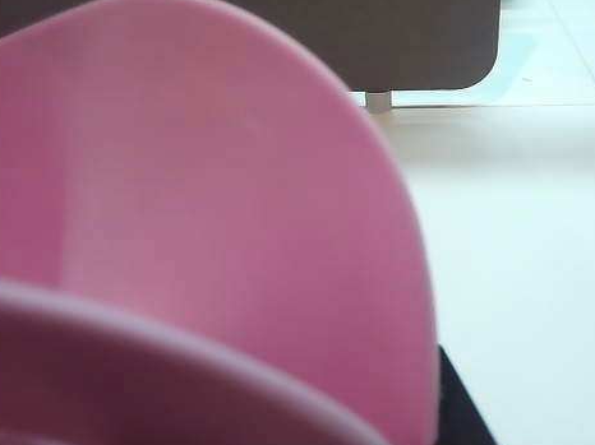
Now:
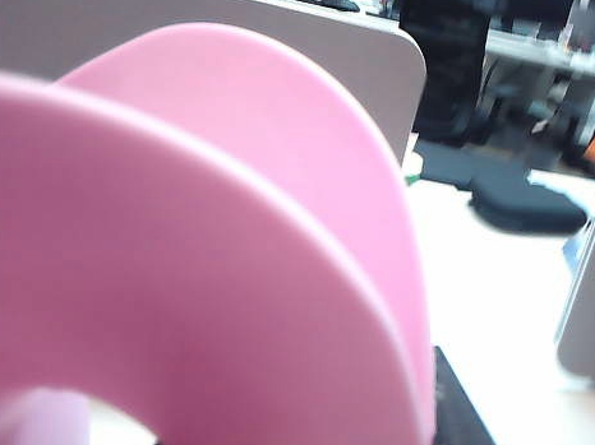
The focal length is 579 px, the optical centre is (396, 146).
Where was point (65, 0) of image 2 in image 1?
out of view
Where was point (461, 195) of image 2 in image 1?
out of view
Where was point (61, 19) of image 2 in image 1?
out of view
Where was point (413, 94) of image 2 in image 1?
out of view
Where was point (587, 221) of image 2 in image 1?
out of view
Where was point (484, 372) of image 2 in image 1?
out of view
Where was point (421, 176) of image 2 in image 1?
out of view
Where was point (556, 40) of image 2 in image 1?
out of view
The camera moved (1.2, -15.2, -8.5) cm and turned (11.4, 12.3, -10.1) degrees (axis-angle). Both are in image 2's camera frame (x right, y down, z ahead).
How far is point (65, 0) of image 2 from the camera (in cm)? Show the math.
In image 1: out of view, so can't triangulate
Depth ≈ 45.6 cm
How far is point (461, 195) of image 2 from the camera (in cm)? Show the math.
In image 1: out of view, so can't triangulate
Depth ≈ 111.8 cm
